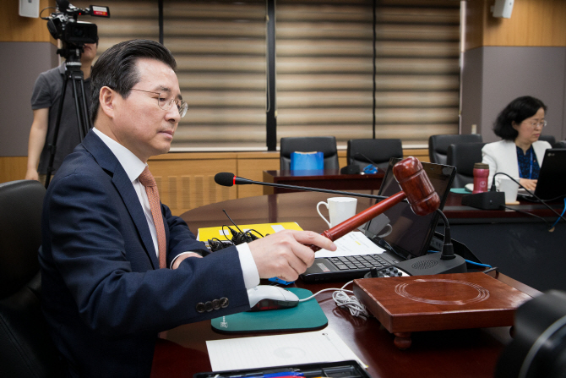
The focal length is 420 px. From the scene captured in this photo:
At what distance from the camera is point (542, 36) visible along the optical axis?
5.20 m

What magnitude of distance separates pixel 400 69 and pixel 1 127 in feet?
15.3

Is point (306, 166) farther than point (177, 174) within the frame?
No

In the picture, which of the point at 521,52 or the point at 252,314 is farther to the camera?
the point at 521,52

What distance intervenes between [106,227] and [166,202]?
426 cm

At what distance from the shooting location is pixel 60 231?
752mm

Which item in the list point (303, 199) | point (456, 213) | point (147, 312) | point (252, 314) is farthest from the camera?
point (303, 199)

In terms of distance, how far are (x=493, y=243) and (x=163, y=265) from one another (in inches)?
58.4

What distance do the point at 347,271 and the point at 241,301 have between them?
15.2 inches

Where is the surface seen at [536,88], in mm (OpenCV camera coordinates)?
(3141, -1244, 5238)

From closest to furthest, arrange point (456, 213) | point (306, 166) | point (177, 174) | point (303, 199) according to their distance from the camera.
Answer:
1. point (456, 213)
2. point (303, 199)
3. point (306, 166)
4. point (177, 174)

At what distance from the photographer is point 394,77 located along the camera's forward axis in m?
5.39

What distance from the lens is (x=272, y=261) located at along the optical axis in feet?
2.41

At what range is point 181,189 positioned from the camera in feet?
16.1

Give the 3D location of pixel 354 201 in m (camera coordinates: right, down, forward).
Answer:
(0.26, 0.05, 1.52)

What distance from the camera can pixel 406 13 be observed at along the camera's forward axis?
17.5 ft

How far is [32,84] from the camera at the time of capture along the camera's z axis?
4.49m

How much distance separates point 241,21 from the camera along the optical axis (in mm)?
5055

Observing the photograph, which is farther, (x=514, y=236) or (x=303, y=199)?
(x=303, y=199)

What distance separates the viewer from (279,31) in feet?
16.9

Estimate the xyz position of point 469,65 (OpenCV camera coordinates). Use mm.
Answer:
(2353, -1558, 5348)

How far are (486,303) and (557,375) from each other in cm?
48

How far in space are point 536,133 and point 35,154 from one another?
350cm
